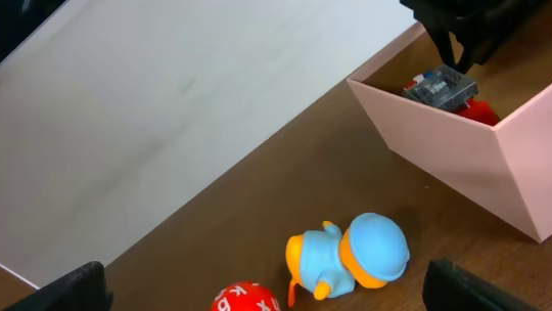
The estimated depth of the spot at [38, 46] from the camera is 51.4cm.
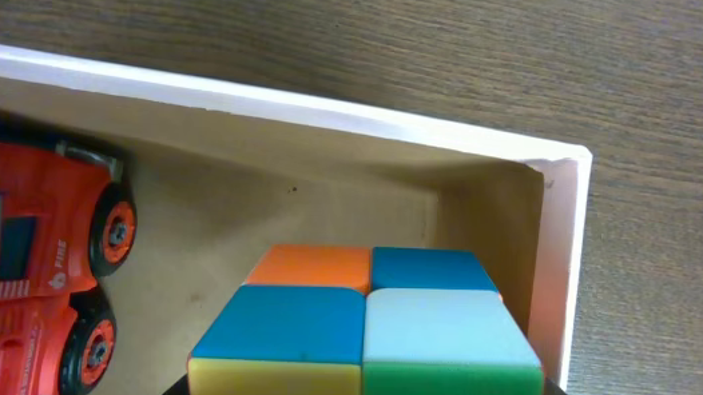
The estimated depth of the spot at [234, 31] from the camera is 18.3cm.
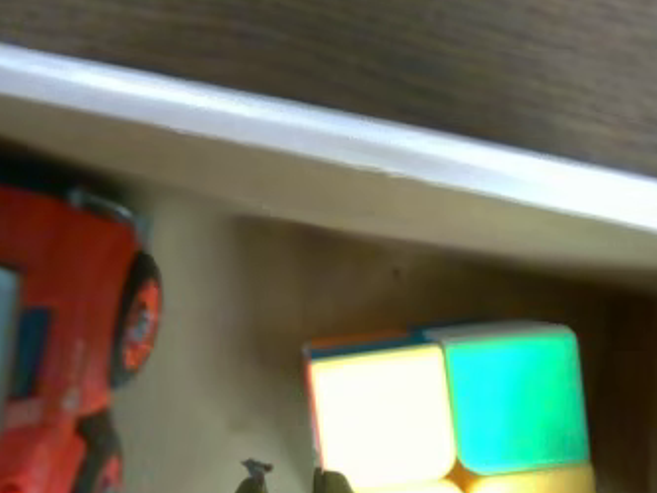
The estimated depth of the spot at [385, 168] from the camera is 7.7cm.
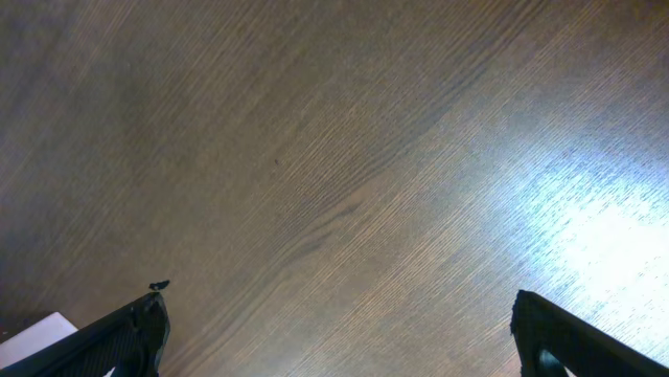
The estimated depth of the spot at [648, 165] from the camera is 29.8cm.
